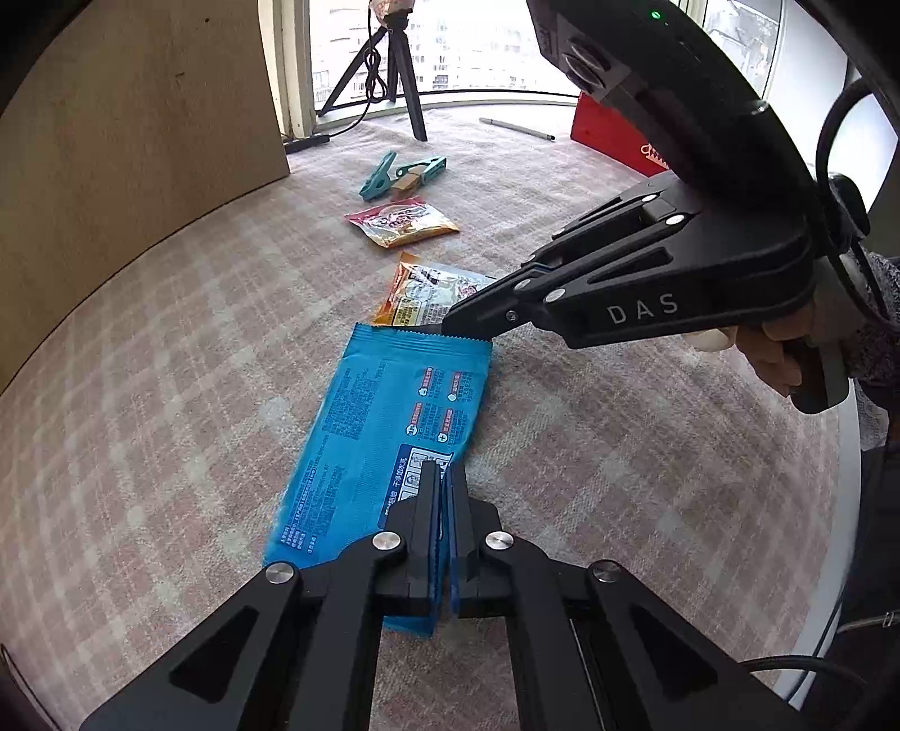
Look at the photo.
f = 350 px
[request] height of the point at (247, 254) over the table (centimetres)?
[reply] 0.0 centimetres
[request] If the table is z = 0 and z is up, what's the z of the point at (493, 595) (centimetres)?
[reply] 5.1 centimetres
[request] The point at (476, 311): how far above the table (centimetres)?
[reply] 2.5 centimetres
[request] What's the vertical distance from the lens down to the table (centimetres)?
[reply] 12.9 centimetres
